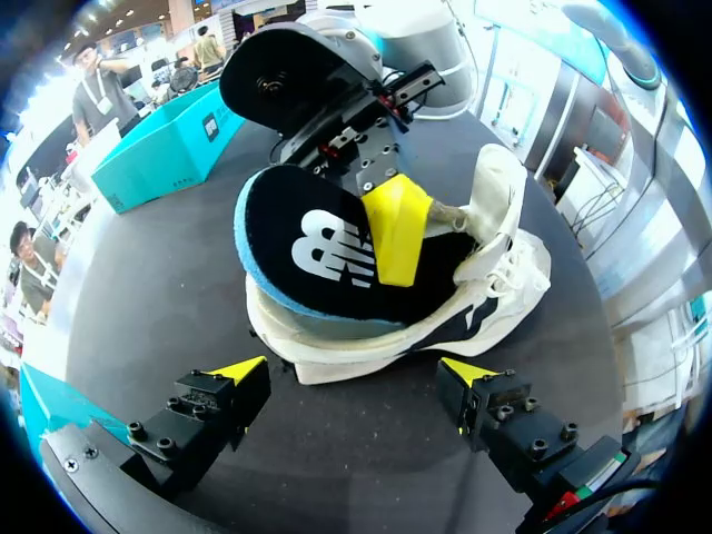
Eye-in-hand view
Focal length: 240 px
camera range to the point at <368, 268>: 0.099 meters
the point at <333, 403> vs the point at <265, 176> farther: the point at <333, 403>
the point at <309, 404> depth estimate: 0.178 meters
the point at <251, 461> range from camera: 0.146 meters
